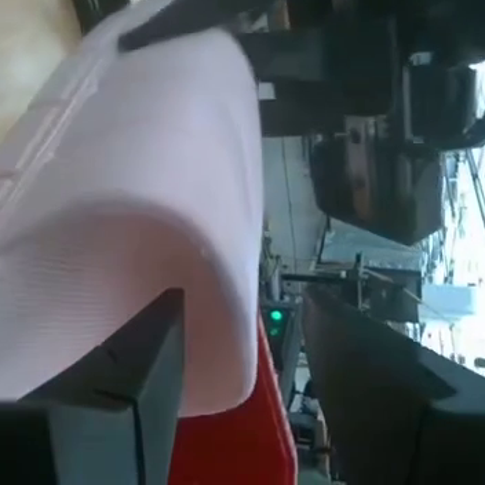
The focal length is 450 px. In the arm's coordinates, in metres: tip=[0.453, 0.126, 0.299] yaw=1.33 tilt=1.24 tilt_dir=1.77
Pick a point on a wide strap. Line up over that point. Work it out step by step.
Wide strap: at (166, 182)
Spot straight below the gripper: left of the image
Gap right in the image ≈ -0.026 m (as if seen from straight overhead; perspective puts the point's pixel right of the landing spot)
Gap up in the image ≈ 0.028 m
Image right, in the arm's axes = (cos(yaw), sin(yaw)) = (cos(1.33), sin(1.33)) = (0.238, 0.971)
Image up, in the arm's axes = (-sin(yaw), cos(yaw)) = (-0.971, 0.238)
Move = gap right * image right + gap up * image up = -0.026 * (0.238, 0.971) + 0.028 * (-0.971, 0.238) = (-0.033, -0.019) m
Goal = tip + move = (0.453, 0.126) + (-0.033, -0.019) = (0.420, 0.107) m
Length of the move = sqrt((-0.033)^2 + (-0.019)^2) = 0.038 m
Lined up already (within 0.02 m)? 0.038 >= 0.02, so no
